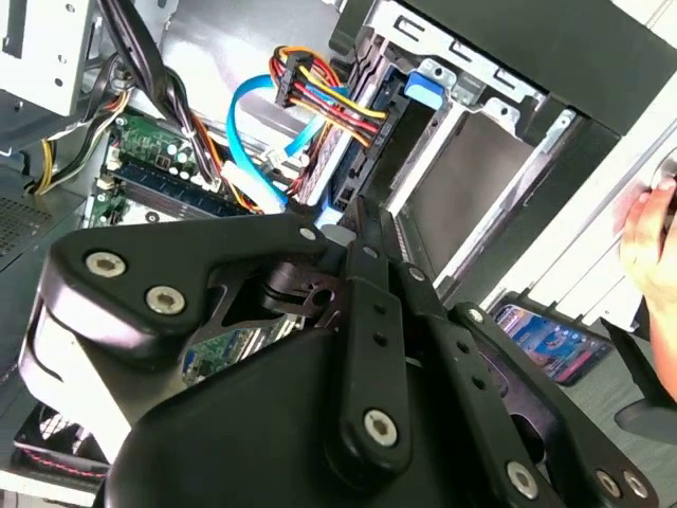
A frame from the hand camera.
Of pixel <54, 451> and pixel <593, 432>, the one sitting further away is pixel <54, 451>.
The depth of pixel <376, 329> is 9cm.
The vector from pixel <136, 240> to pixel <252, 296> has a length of 3cm.
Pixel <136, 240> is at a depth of 8cm.
